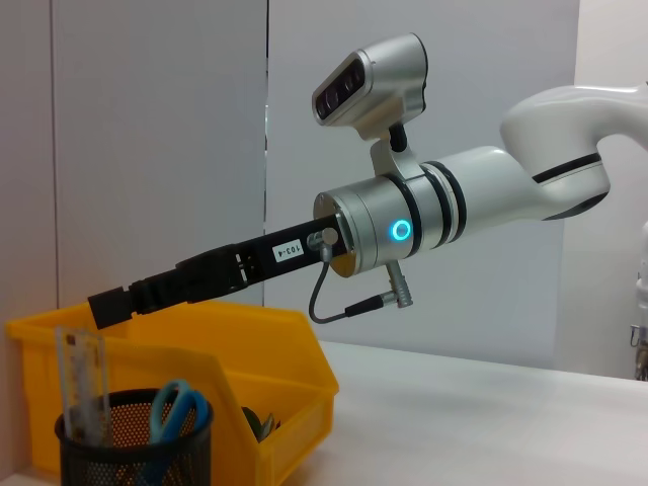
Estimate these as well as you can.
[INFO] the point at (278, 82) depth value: 85.0 cm.
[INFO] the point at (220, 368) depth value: 39.4 cm.
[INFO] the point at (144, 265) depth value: 61.9 cm.
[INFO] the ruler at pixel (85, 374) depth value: 30.4 cm.
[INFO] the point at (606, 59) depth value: 207.2 cm.
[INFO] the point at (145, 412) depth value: 37.7 cm.
